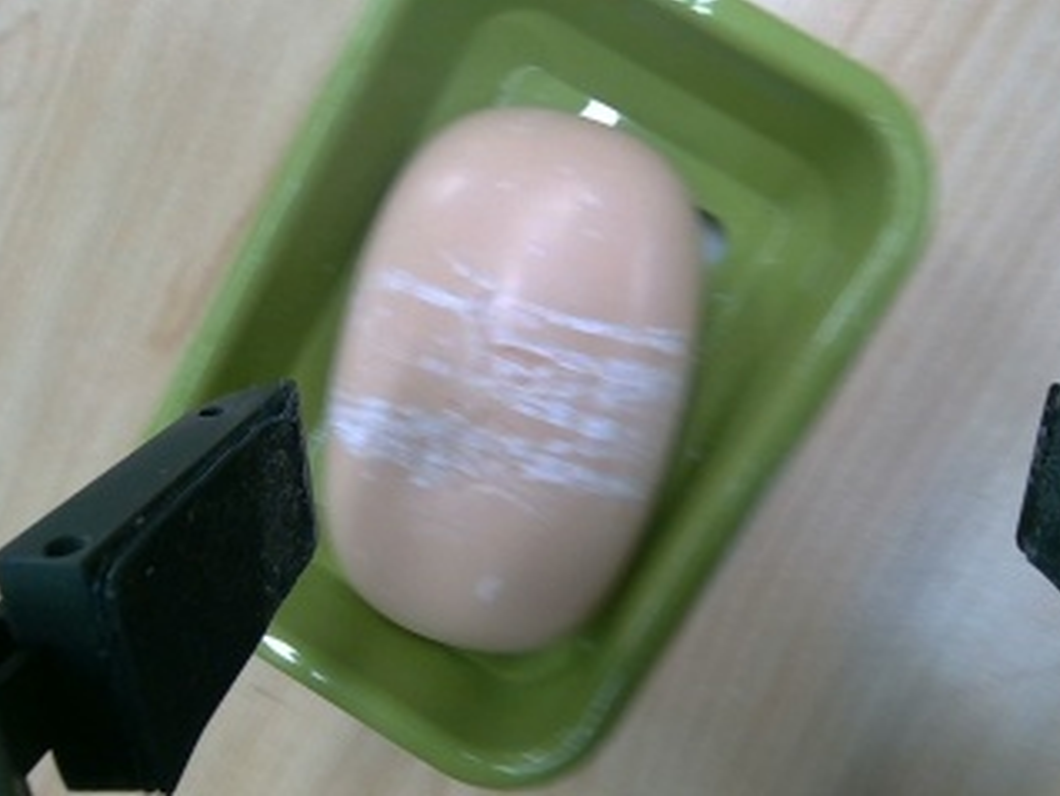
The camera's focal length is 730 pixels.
So how long's the soap (inches)?
3.5

What's the soap's width (inches)?
2.2

Along the viewing direction, how far away is the soap (inches)?
4.4

